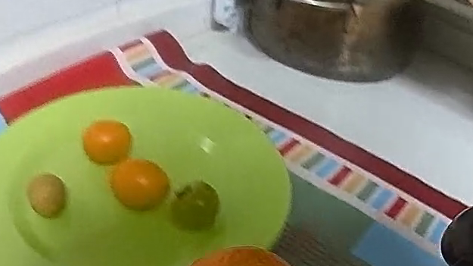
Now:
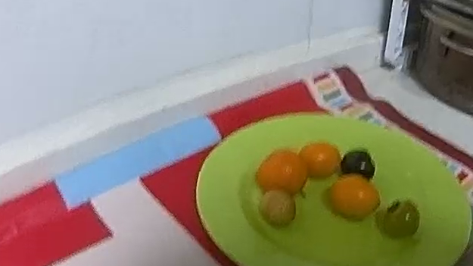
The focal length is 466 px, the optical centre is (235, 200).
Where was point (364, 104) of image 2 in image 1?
[180, 71]
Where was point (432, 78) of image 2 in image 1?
[265, 36]
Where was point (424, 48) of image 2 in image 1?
[257, 3]
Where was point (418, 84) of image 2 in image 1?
[253, 45]
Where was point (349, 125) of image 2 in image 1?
[152, 97]
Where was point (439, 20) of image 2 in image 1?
out of view
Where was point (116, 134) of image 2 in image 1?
out of view
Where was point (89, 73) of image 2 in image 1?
out of view
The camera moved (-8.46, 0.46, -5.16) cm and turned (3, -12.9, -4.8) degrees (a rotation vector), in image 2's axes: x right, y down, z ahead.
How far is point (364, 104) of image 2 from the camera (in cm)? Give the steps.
Match in image 1: (180, 71)
Lens distortion: too large to triangulate
Depth ~ 48.9 cm
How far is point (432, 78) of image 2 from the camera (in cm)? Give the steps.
Match in image 1: (265, 36)
Lens distortion: too large to triangulate
Depth ~ 50.9 cm
